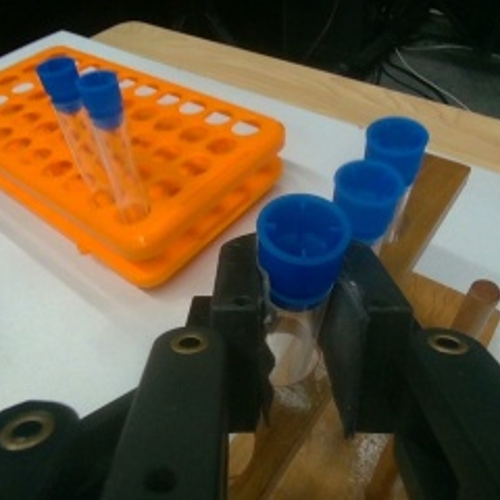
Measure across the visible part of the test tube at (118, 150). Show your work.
Physical size ≈ 7.0 cm
Edge pixels: (93, 72), (140, 218)
Size in pixels = √((140 − 93)² + (218 − 72)²) = 153 px
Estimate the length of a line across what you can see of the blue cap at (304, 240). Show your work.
Physical size ≈ 2.0 cm
Edge pixels: (304, 194), (304, 309)
Size in pixels = 309 − 194 = 115 px
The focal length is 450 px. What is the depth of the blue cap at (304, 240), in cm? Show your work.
Depth = focal length × physical size / size in pixels = 450 × 2.0 / 115 = 7.8 cm
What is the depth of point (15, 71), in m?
0.35
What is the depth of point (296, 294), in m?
0.08
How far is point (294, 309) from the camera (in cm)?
8.1
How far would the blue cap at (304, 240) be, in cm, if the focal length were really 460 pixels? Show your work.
Depth = focal length × physical size / size in pixels = 460 × 2.0 / 115 = 8.0 cm
